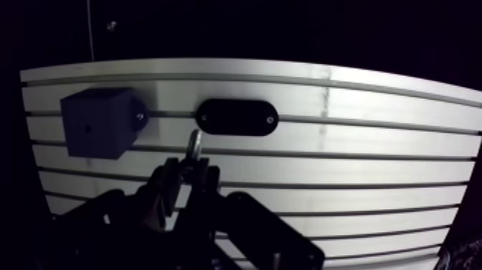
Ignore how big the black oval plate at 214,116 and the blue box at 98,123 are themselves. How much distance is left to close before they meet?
6.5 cm
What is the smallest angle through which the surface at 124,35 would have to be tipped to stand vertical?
90°
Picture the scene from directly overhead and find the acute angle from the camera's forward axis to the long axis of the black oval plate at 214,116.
88°
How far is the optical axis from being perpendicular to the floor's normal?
72°
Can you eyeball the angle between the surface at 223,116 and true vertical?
84°
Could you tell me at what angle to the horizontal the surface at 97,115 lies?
1°
